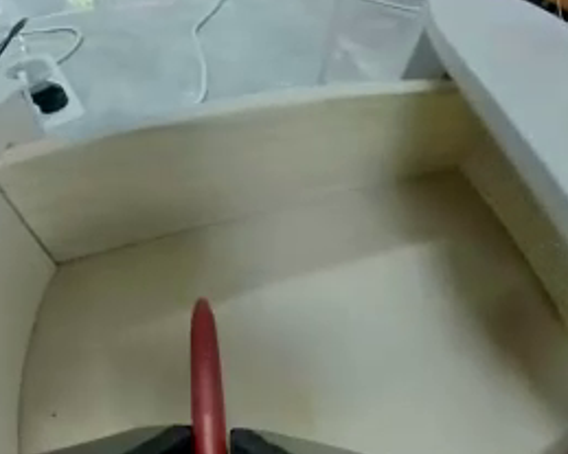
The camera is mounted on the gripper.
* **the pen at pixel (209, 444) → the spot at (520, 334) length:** 18.9 centimeters
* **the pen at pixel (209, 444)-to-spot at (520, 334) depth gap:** 8.8 centimeters
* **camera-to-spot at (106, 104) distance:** 37.7 centimeters
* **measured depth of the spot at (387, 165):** 21.3 centimeters
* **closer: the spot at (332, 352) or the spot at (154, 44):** the spot at (332, 352)
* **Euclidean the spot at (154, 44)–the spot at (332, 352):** 52.9 centimeters
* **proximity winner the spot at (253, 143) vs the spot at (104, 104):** the spot at (253, 143)
